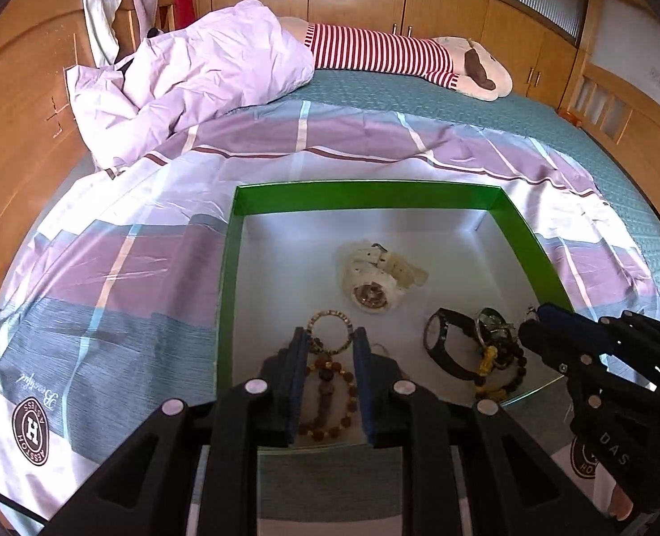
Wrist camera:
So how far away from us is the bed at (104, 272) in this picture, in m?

About 0.240 m.

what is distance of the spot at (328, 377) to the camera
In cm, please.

About 19.6 cm.

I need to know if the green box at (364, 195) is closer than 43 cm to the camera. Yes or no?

Yes.

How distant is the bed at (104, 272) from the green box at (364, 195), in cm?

About 30.2 cm.

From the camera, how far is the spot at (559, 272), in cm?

About 27.0 cm.

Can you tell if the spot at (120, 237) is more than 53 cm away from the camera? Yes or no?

No.

